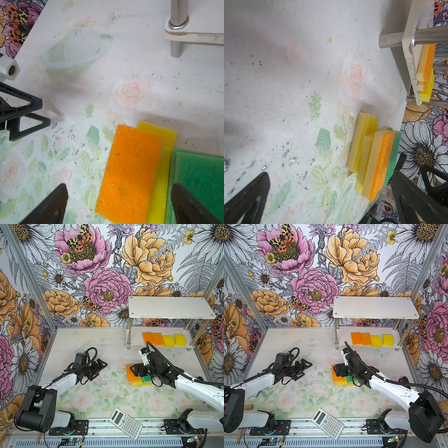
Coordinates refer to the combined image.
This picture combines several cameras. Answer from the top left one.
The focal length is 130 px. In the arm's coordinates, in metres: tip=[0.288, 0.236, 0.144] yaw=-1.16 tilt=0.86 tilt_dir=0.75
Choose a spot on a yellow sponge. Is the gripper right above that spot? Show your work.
Yellow sponge: at (160, 175)
Going straight down, the gripper lands at: (140, 179)
Offset right in the picture ≈ 0.023 m
Offset up in the picture ≈ 0.004 m
Picture right, in the arm's axes = (cos(yaw), sin(yaw)) = (cos(-1.16), sin(-1.16)) = (0.399, -0.917)
Picture up, in the arm's axes = (-sin(yaw), cos(yaw)) = (0.917, 0.399)
Move = offset right · picture right + offset up · picture up = 0.023 · (0.399, -0.917) + 0.004 · (0.917, 0.399) = (0.013, -0.019) m
Goal = tip + move = (0.288, 0.236) + (0.013, -0.019) = (0.301, 0.217) m
Length of the move = √(0.013² + (-0.019)²) = 0.023 m
Lined up (within 0.02 m)? 0.023 ≥ 0.02, so no
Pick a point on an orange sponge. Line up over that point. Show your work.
Orange sponge: at (129, 164)
Going straight down, the gripper lands at: (140, 179)
Offset right in the picture ≈ -0.013 m
Offset up in the picture ≈ 0.015 m
Picture right, in the arm's axes = (cos(yaw), sin(yaw)) = (cos(-1.16), sin(-1.16)) = (0.399, -0.917)
Picture up, in the arm's axes = (-sin(yaw), cos(yaw)) = (0.917, 0.399)
Move = offset right · picture right + offset up · picture up = -0.013 · (0.399, -0.917) + 0.015 · (0.917, 0.399) = (0.009, 0.018) m
Goal = tip + move = (0.288, 0.236) + (0.009, 0.018) = (0.297, 0.254) m
Length of the move = √(0.009² + 0.018²) = 0.02012 m
Already lined up (within 0.02 m)? 0.02012 ≥ 0.02, so no
